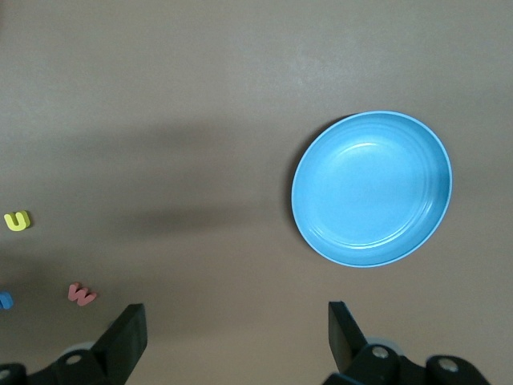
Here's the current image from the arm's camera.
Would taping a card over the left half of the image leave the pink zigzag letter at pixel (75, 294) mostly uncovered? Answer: no
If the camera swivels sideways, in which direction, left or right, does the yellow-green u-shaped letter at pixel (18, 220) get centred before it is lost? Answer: left
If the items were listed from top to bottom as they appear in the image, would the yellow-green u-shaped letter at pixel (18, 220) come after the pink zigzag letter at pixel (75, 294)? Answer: no
